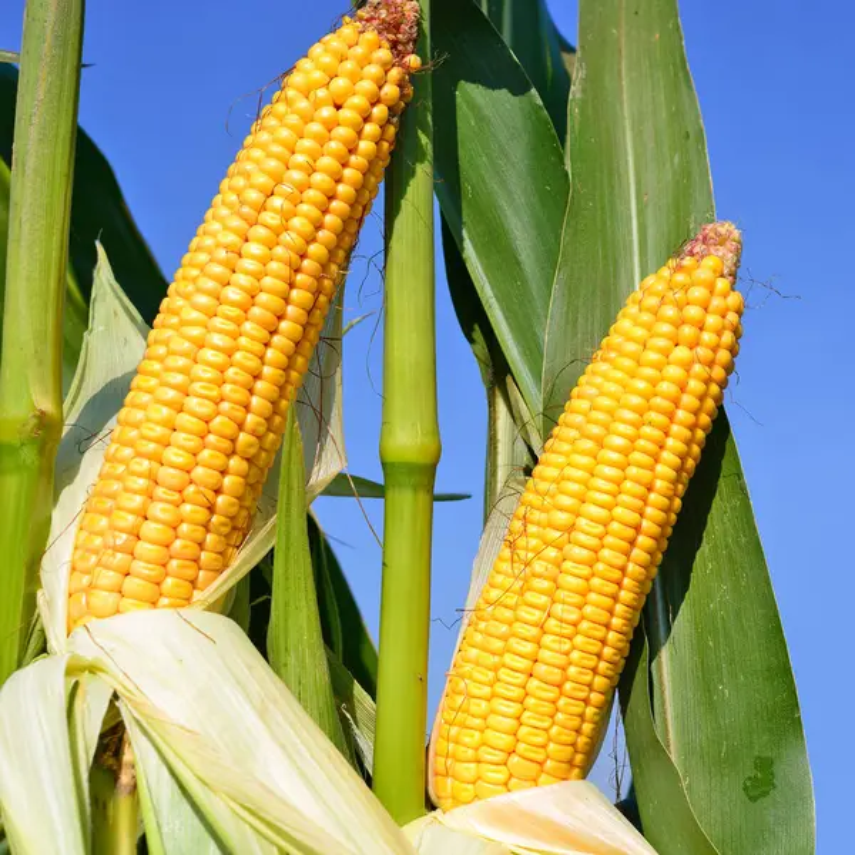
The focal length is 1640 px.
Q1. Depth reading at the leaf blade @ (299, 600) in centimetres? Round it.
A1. 46 cm

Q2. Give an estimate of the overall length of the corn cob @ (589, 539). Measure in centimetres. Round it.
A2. 19 cm

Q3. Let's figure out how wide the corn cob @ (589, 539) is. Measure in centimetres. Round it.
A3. 5 cm

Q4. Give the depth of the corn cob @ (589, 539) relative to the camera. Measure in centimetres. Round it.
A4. 49 cm

